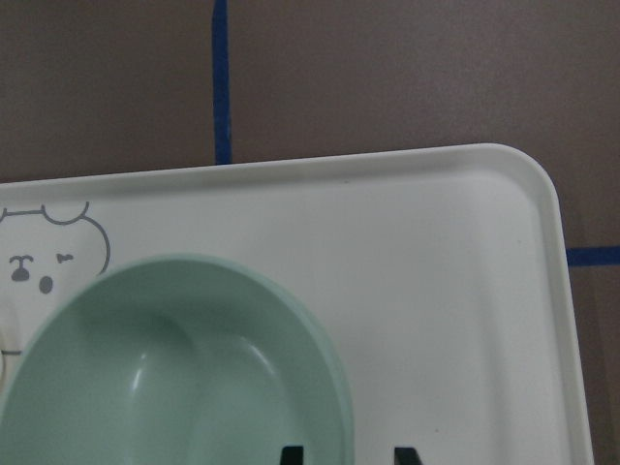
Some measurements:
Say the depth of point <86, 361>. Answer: I'd estimate 0.216 m.
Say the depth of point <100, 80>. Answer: I'd estimate 0.285 m.
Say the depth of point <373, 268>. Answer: I'd estimate 0.245 m.
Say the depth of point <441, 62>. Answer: I'd estimate 0.261 m.
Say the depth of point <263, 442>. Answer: I'd estimate 0.226 m.
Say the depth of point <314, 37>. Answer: I'd estimate 0.274 m.
